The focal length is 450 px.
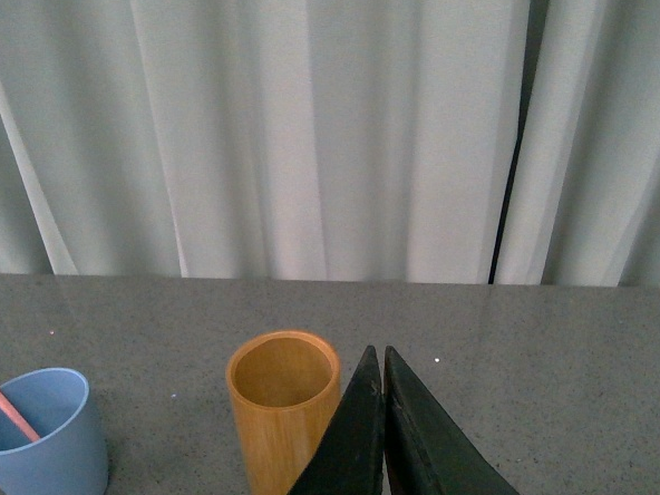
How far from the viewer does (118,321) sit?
579mm

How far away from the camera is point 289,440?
290 millimetres

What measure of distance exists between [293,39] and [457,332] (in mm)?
390

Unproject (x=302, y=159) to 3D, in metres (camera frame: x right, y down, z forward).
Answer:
(-0.035, -0.111, 0.568)

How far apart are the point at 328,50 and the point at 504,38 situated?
19.0 centimetres

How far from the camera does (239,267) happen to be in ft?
2.204

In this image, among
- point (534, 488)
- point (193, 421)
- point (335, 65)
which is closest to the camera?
point (534, 488)

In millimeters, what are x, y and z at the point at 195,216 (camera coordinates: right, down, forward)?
(-186, -42, 617)

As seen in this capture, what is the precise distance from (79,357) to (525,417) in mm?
496

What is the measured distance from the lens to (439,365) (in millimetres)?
492

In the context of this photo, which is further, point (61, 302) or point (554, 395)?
point (61, 302)

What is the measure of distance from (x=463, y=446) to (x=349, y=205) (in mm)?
544

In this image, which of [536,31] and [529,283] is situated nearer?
[536,31]

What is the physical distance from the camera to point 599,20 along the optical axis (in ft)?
1.549

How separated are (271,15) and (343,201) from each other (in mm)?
237

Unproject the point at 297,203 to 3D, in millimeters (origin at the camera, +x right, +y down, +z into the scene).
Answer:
(-44, -59, 602)

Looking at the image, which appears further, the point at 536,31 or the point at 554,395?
the point at 536,31

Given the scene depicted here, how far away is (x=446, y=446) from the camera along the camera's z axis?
0.068 metres

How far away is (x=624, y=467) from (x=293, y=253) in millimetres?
448

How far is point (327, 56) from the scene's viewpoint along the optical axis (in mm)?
502

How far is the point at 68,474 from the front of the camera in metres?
0.316

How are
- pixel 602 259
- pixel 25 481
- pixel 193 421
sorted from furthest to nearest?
pixel 602 259, pixel 193 421, pixel 25 481

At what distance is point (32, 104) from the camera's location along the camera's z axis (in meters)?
0.548
